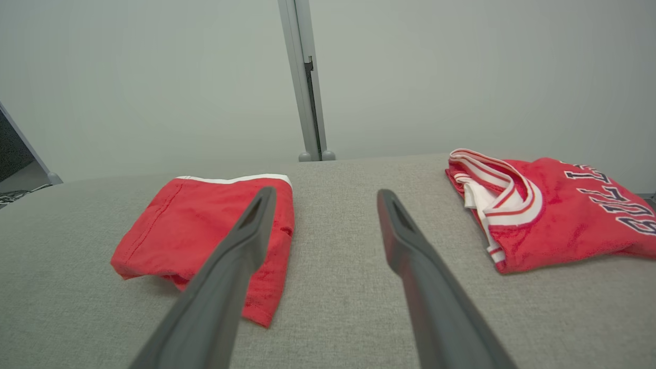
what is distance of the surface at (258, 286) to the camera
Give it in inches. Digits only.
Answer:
8.6
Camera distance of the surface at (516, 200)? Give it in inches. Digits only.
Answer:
10.1
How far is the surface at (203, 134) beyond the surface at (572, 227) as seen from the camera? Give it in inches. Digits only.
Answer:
20.9
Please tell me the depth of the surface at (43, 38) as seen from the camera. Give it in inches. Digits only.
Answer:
25.9
